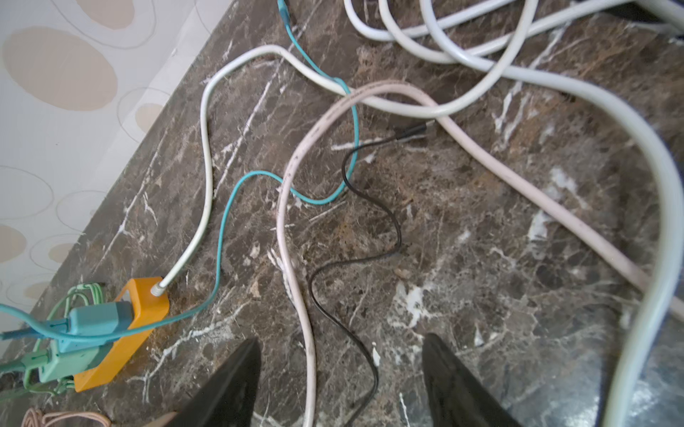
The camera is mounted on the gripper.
- how far is the orange power strip @ (141, 314) away from the gripper tips
Reply in plain English.
- Estimated at 28.7 cm.
